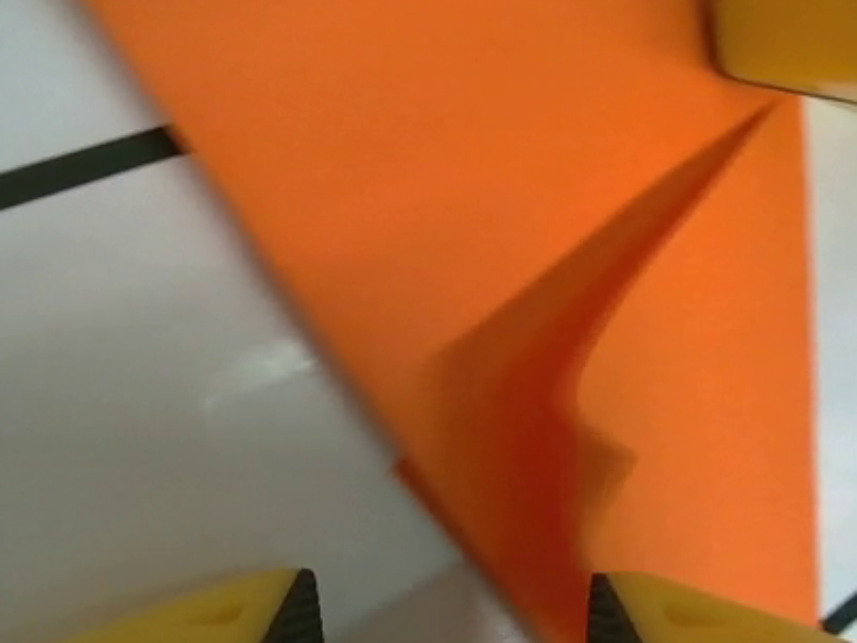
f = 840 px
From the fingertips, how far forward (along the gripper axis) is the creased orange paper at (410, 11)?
4.9 cm
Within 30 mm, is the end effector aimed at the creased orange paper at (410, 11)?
No
